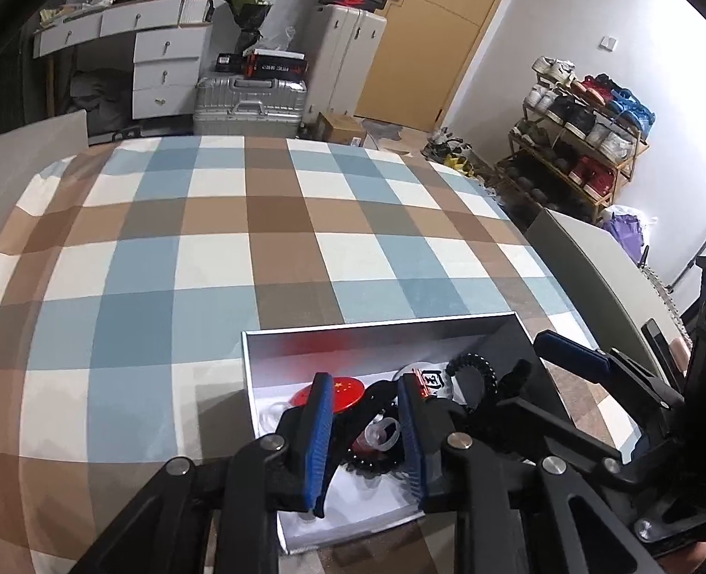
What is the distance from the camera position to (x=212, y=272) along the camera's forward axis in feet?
0.76

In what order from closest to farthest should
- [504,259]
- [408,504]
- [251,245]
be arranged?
[408,504]
[251,245]
[504,259]

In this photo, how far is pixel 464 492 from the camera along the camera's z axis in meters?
0.06

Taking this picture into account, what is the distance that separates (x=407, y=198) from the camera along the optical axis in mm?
401

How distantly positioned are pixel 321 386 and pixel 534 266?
0.40 m

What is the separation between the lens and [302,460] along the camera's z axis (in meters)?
0.07

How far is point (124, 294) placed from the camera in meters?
0.19

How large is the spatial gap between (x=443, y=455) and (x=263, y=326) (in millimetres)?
166

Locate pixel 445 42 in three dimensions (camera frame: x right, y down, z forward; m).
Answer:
(0.624, -1.742, 1.641)

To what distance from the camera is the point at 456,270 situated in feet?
1.06

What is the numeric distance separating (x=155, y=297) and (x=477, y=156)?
220.5 cm

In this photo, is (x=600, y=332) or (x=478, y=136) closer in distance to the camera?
(x=600, y=332)

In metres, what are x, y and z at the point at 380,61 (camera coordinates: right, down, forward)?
(0.167, -1.515, 1.706)

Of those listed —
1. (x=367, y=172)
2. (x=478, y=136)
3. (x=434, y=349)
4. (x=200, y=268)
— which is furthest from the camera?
(x=478, y=136)

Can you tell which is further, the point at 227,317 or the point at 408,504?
the point at 227,317

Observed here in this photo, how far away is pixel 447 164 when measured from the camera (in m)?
1.58

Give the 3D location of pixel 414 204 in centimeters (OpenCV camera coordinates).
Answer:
(7.9, -10.8, 39.6)

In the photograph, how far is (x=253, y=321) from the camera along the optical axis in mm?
213

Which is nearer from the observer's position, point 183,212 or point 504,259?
point 183,212

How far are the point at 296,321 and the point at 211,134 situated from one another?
1.25 m

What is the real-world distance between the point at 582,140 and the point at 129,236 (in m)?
1.60

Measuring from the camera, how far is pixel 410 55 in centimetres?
170.4

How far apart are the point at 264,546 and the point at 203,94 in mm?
1392
